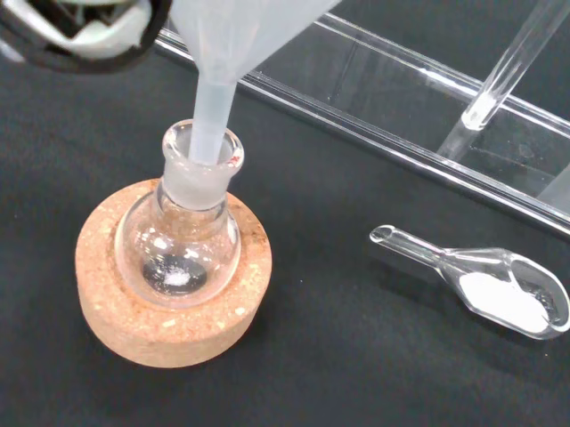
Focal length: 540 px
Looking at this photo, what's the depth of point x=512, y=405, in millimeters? 256 millimeters.
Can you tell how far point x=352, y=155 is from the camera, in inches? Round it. 13 inches, roughly.
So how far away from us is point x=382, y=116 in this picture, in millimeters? Its depth is about 347 millimeters.
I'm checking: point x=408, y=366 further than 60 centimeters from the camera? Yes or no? no
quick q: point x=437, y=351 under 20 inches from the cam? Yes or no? yes
